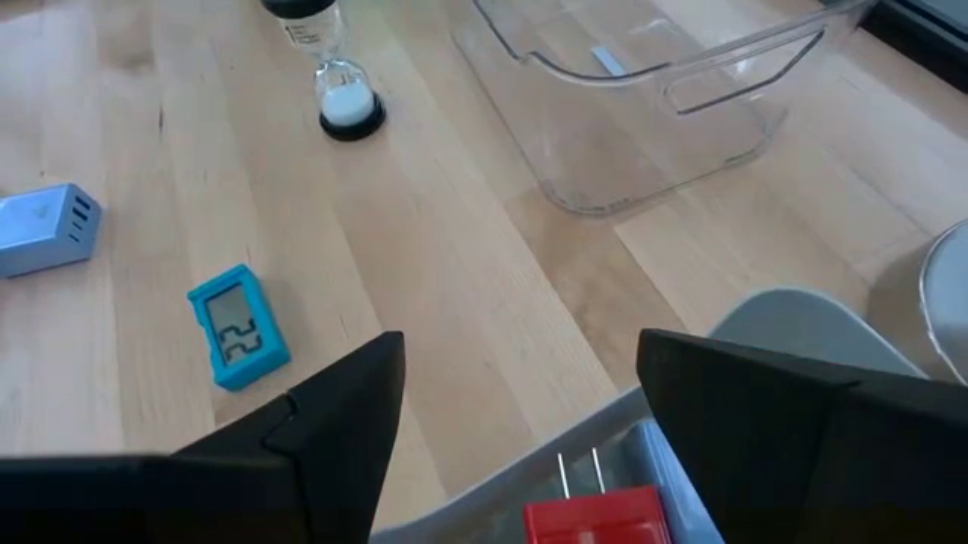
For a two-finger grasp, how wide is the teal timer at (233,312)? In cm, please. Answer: 3.5
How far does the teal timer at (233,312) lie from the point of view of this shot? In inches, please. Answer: 10.5
